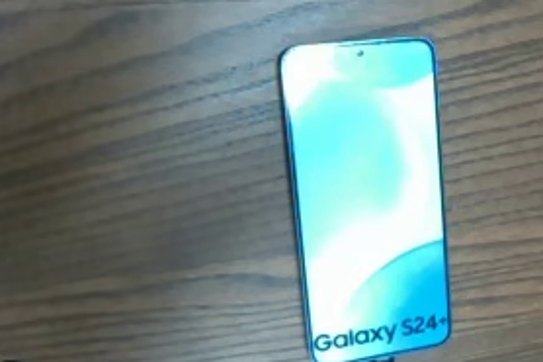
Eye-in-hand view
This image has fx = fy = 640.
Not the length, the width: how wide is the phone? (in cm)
Approximately 7 centimeters
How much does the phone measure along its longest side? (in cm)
Approximately 16 centimeters
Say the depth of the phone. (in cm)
Approximately 30 centimeters
